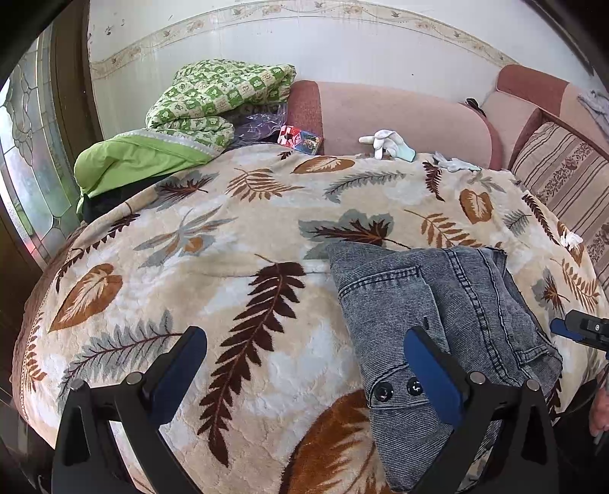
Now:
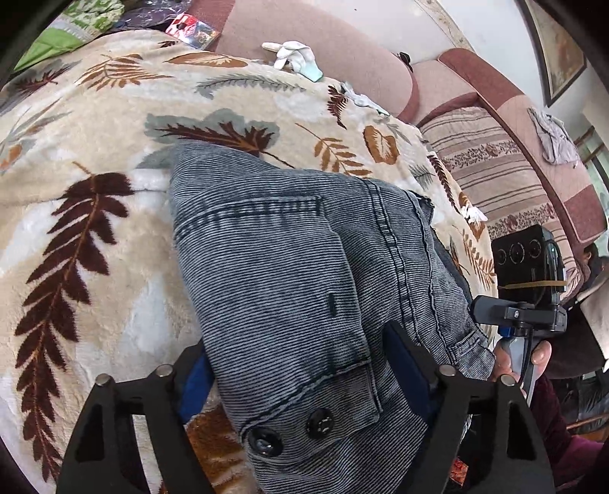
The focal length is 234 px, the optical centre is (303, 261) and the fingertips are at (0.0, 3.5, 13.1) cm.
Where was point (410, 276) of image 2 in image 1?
[481, 304]
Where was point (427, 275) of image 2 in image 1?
[495, 303]
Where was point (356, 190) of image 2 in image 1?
[440, 257]
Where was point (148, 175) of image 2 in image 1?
[314, 263]
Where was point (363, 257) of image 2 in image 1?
[447, 295]
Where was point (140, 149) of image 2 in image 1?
[302, 246]
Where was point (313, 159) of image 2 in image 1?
[421, 236]
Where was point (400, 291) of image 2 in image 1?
[474, 312]
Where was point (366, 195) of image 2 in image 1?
[447, 260]
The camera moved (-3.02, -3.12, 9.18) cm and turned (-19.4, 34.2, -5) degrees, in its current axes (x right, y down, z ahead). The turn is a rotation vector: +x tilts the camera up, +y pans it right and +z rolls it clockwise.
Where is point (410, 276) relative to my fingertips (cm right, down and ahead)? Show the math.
In image 1: (481, 304)
Lens distortion: too large to triangulate
Depth ≈ 13.4 cm
Right of the camera ≈ 6.6 cm
Down from the camera ≈ 0.9 cm
Offset = (right, down, depth) − fingertips = (6.6, 0.9, 13.4) − (0.0, 3.5, 13.1) = (6.6, -2.6, 0.3) cm
Is that point where the fingertips would close? no
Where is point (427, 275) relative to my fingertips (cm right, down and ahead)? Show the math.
In image 1: (495, 303)
Lens distortion: too large to triangulate
Depth ≈ 14.4 cm
Right of the camera ≈ 8.5 cm
Down from the camera ≈ 0.9 cm
Offset = (right, down, depth) − fingertips = (8.5, 0.9, 14.4) − (0.0, 3.5, 13.1) = (8.5, -2.6, 1.3) cm
Is that point where the fingertips would close? no
